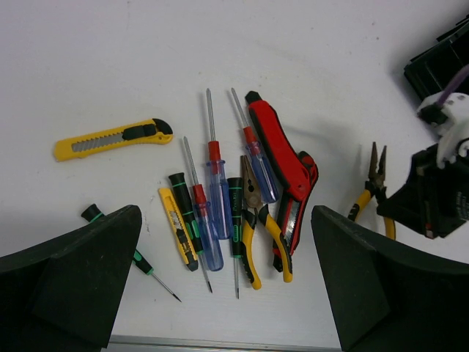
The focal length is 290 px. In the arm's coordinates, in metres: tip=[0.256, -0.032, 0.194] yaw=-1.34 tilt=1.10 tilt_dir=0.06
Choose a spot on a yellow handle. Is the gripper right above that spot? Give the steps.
Yellow handle: pixel (183, 241)
Where the gripper would land: (180, 224)
Gap right in the picture: about 0.004 m
Gap up in the picture: about -0.019 m
Picture right, in the arm's axes = (cos(yaw), sin(yaw)) = (cos(-1.34), sin(-1.34)) = (0.229, -0.973)
Picture up, in the arm's axes = (-sin(yaw), cos(yaw)) = (0.973, 0.229)
Move = gap right * picture right + gap up * picture up = 0.004 * (0.229, -0.973) + (-0.019) * (0.973, 0.229) = (-0.018, -0.008) m
Target = tip + move = (0.256, -0.032) + (-0.018, -0.008) = (0.238, -0.040) m
Distance to move = sqrt((-0.018)^2 + (-0.008)^2) = 0.01970 m
Lined up (within 0.02 m)? 0.01970 < 0.02, so yes
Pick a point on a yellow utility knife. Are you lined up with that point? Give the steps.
Yellow utility knife: pixel (155, 131)
Where the gripper would land: (180, 224)
Gap right in the picture: about -0.032 m
Gap up in the picture: about 0.104 m
Picture right, in the arm's axes = (cos(yaw), sin(yaw)) = (cos(-1.34), sin(-1.34)) = (0.229, -0.973)
Picture up, in the arm's axes = (-sin(yaw), cos(yaw)) = (0.973, 0.229)
Move = gap right * picture right + gap up * picture up = -0.032 * (0.229, -0.973) + 0.104 * (0.973, 0.229) = (0.094, 0.055) m
Target = tip + move = (0.256, -0.032) + (0.094, 0.055) = (0.350, 0.023) m
Distance to move = sqrt(0.094^2 + 0.055^2) = 0.109 m
Lined up (within 0.02 m)? 0.109 >= 0.02, so no
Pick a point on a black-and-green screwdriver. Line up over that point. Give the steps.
Black-and-green screwdriver: pixel (91, 214)
Where the gripper would land: (180, 224)
Gap right in the picture: about -0.092 m
Gap up in the picture: about 0.009 m
Picture right, in the arm's axes = (cos(yaw), sin(yaw)) = (cos(-1.34), sin(-1.34)) = (0.229, -0.973)
Picture up, in the arm's axes = (-sin(yaw), cos(yaw)) = (0.973, 0.229)
Move = gap right * picture right + gap up * picture up = -0.092 * (0.229, -0.973) + 0.009 * (0.973, 0.229) = (-0.012, 0.092) m
Target = tip + move = (0.256, -0.032) + (-0.012, 0.092) = (0.244, 0.060) m
Distance to move = sqrt((-0.012)^2 + 0.092^2) = 0.093 m
Already lined up (within 0.02 m)? 0.093 >= 0.02, so no
